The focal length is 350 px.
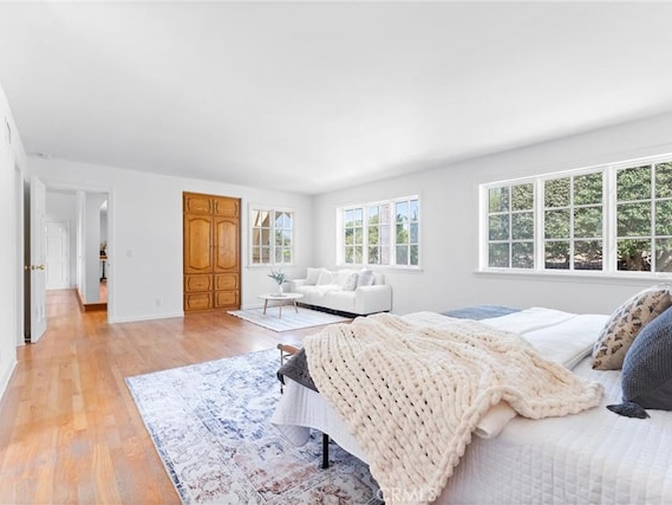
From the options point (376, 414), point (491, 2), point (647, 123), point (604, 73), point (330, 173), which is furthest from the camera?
point (330, 173)

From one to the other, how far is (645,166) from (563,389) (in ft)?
12.0

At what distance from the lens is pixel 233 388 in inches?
113

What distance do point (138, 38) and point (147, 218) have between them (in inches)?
169

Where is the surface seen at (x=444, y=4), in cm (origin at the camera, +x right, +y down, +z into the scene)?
(60, -137, 189)

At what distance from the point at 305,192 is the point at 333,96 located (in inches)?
189

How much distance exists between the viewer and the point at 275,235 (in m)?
7.70

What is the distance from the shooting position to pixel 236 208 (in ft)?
23.6

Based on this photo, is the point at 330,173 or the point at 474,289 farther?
the point at 330,173

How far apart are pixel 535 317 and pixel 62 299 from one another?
988cm

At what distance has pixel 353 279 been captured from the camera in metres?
6.44

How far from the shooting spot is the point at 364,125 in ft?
12.1

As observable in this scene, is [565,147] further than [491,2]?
Yes

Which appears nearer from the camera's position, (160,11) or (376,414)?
(376,414)

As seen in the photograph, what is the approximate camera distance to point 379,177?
6.23 metres

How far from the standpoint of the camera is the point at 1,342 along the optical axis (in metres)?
2.95

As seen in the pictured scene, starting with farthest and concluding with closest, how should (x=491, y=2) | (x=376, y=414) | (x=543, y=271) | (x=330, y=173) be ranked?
(x=330, y=173) → (x=543, y=271) → (x=491, y=2) → (x=376, y=414)

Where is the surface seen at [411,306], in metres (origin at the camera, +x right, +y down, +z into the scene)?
(1.29, 0.92, 5.82)

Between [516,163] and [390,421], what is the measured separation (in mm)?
4220

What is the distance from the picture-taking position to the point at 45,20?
2.16m

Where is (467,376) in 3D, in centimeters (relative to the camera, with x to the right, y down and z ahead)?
(43, 41, 112)

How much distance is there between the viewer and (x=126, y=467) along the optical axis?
185 centimetres

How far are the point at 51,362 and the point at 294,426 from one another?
10.5 feet
